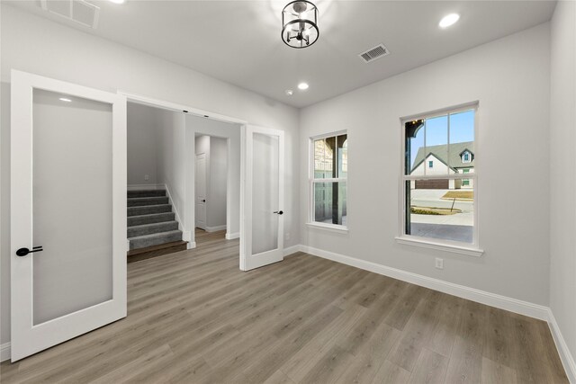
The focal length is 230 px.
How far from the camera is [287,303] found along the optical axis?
262cm

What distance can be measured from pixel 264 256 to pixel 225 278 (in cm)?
74

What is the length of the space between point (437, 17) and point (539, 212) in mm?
2144

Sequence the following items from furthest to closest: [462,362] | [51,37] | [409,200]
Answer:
[409,200] → [51,37] → [462,362]

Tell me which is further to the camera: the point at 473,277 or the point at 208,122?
the point at 208,122

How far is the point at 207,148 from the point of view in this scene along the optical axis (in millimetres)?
6883

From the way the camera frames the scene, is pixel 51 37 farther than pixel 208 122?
No

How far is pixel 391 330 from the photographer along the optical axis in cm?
214

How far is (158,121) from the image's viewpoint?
6.57m

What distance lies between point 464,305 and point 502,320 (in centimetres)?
33

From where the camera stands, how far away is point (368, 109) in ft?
11.6

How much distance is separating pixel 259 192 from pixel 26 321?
283 cm

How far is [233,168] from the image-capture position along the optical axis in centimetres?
597

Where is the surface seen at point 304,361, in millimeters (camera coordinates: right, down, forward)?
(131, 1328, 1774)

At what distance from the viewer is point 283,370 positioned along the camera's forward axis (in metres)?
1.68

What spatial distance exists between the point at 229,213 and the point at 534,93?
218 inches

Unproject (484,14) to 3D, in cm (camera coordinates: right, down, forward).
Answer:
(181, -164, 209)

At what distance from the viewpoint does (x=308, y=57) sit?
2758mm

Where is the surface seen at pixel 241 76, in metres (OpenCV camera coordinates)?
(-0.67, -1.66, 3.26)

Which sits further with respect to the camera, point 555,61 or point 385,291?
point 385,291

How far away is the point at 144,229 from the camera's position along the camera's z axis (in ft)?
15.3

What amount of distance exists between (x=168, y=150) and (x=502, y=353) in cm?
678

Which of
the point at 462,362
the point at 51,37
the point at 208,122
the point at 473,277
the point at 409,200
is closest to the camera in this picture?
the point at 462,362
